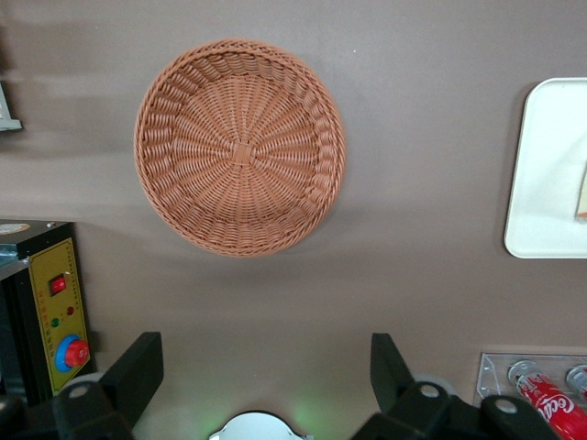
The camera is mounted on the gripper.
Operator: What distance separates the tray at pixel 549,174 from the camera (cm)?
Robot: 53.2 cm
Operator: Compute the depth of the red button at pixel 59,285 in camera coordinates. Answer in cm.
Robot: 54.6 cm
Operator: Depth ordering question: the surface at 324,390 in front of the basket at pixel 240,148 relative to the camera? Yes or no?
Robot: No
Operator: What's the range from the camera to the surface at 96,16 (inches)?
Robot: 19.7 in
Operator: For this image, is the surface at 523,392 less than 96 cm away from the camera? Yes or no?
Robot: Yes
